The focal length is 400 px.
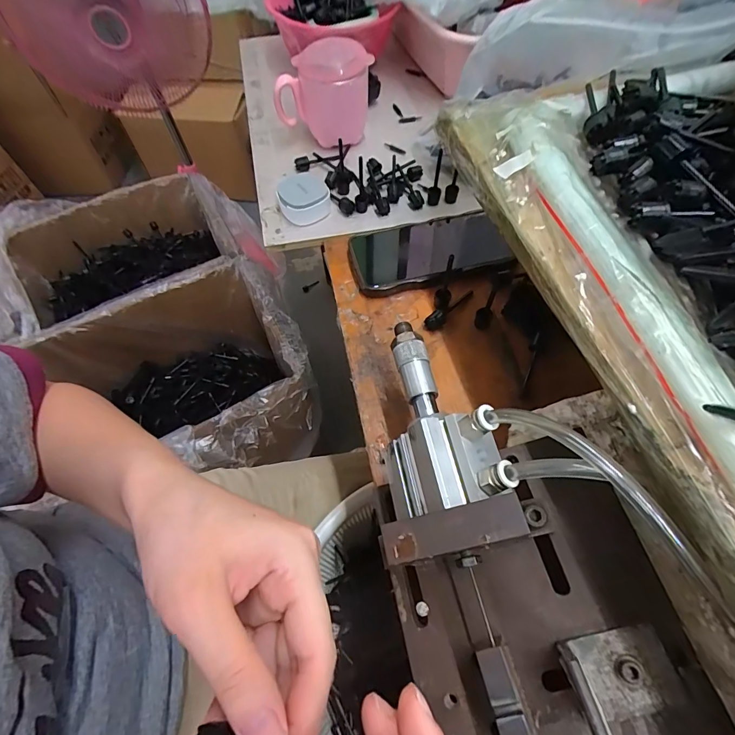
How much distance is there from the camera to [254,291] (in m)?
0.742

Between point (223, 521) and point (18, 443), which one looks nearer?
point (223, 521)

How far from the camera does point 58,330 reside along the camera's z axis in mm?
697

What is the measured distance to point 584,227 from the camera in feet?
0.730

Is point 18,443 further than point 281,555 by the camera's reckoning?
Yes

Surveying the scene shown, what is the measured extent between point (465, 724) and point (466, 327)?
0.282 m

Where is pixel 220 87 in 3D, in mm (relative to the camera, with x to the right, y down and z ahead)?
(-464, -883, 1249)

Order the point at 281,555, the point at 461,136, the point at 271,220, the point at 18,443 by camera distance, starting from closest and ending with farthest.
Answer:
the point at 281,555, the point at 18,443, the point at 461,136, the point at 271,220

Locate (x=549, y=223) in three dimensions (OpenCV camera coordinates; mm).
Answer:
(109, -86, 238)

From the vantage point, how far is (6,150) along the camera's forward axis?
51.13 inches

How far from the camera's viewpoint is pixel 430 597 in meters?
0.246

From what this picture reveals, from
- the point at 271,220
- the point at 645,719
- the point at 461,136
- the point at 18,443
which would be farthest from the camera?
the point at 271,220

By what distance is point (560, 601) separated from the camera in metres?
0.225

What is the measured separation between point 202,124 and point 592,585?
1.463 m

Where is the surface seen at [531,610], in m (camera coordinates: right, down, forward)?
(0.094, 0.139, 0.227)

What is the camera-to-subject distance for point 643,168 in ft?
0.770

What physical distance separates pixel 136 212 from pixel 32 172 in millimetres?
818

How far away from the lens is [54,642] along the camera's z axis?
0.225 m

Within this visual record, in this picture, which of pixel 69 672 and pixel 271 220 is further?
pixel 271 220

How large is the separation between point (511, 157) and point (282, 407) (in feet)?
1.599

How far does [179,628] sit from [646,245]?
29.0cm

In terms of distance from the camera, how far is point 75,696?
0.785 feet

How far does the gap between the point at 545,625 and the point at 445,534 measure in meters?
0.094
